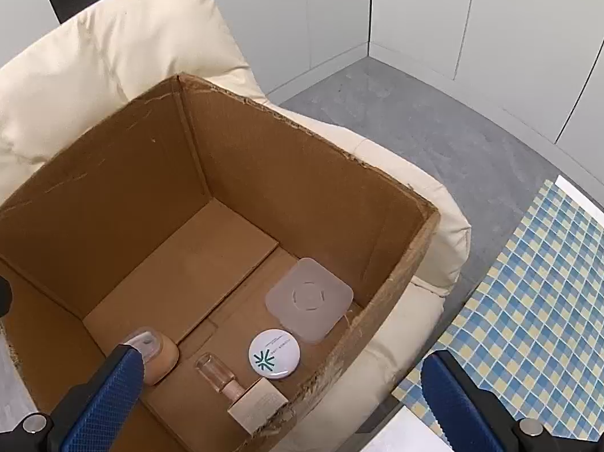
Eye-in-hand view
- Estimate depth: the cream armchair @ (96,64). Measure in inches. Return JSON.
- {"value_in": 14.5}
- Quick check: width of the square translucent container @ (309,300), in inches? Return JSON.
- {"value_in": 3.2}
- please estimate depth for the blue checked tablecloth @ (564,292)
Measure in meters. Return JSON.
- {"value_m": 0.348}
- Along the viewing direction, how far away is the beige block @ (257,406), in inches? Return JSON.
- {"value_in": 12.6}
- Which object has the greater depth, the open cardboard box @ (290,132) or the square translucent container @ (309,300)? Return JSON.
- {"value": "square translucent container"}
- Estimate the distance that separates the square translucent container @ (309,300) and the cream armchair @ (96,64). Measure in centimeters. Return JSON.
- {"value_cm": 40.8}
